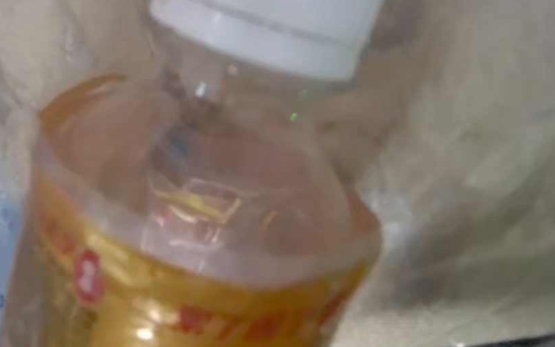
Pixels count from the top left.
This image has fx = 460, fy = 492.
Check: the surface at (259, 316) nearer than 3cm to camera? No
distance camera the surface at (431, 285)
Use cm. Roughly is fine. ~11cm
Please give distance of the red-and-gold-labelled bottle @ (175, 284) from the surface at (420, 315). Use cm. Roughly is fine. ~8cm
